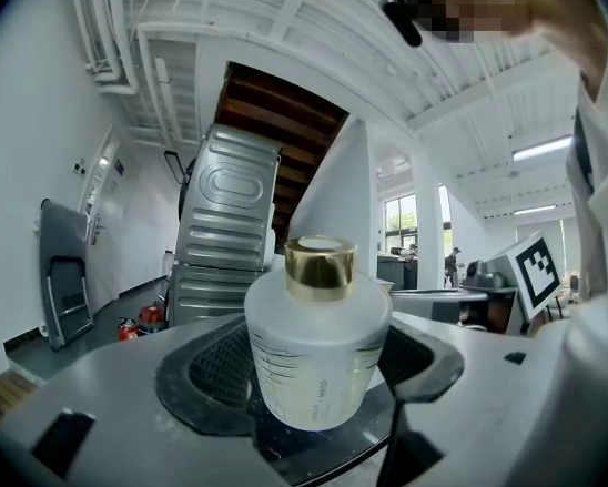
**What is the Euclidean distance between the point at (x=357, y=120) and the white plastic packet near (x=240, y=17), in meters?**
No white plastic packet in view, so I can't say.

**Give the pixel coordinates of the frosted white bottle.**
(x=317, y=346)

